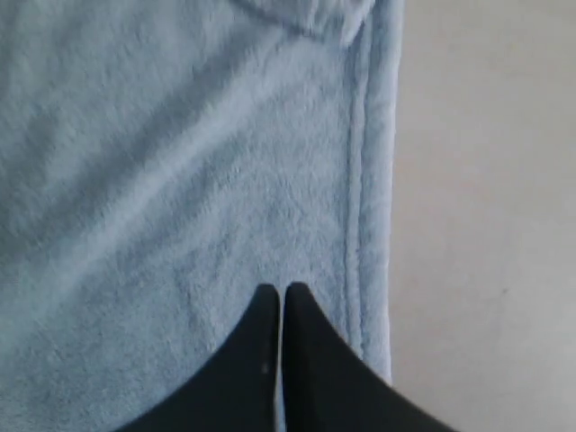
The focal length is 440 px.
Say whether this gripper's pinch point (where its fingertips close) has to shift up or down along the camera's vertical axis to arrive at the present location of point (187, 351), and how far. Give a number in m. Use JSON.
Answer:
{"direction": "down", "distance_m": 0.031}

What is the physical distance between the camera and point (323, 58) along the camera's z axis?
206 millimetres

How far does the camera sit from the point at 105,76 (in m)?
0.180

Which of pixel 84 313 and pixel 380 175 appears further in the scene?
pixel 380 175

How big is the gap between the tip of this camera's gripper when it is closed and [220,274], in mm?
74

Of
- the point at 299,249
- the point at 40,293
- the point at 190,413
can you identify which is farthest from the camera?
the point at 299,249

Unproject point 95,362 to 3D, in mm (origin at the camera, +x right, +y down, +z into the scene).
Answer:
(-75, 64, 177)

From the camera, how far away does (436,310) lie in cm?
21.8

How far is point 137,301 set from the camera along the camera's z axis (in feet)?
0.595

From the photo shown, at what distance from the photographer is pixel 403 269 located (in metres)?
0.213

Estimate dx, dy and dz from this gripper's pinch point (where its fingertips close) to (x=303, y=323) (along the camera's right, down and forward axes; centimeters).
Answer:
(0.4, -0.6, -2.7)

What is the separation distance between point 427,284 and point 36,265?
0.171 m

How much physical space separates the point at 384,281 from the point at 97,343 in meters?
0.127

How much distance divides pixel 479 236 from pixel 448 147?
1.88 inches

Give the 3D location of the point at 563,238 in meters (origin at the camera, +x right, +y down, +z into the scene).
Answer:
(0.149, 0.021, 0.241)

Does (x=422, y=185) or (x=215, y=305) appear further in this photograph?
(x=422, y=185)

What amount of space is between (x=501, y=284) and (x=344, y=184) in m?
0.100

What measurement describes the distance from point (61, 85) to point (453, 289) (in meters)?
0.198

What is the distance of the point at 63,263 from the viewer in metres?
0.172

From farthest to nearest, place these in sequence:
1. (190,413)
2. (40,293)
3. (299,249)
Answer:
(299,249) > (40,293) > (190,413)

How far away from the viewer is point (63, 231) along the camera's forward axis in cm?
17.3

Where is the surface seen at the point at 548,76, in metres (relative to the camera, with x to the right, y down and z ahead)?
(0.142, -0.067, 0.244)

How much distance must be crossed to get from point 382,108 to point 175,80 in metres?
0.097

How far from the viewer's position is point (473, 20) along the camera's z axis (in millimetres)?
232

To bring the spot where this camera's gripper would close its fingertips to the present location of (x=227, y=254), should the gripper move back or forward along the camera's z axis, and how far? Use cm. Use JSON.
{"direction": "forward", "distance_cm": 7.0}

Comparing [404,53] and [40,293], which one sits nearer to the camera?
[40,293]

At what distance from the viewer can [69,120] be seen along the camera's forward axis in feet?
0.578
